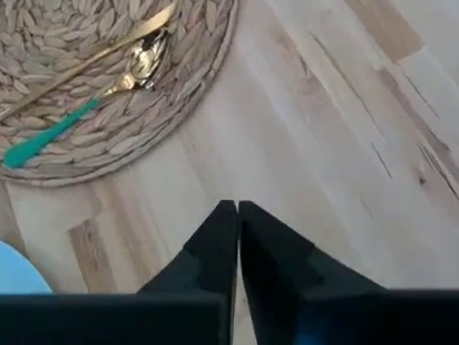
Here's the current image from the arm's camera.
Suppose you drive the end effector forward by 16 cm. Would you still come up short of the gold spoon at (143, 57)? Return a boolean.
true

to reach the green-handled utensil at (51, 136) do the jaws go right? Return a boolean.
false

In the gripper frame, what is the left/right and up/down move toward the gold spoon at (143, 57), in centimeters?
left 7.3 cm; up 2.4 cm

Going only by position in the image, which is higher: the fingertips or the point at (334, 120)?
the point at (334, 120)

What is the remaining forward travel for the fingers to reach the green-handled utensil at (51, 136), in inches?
9.2 in

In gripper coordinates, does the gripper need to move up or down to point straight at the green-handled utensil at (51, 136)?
down

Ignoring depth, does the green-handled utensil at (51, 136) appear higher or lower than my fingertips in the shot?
higher

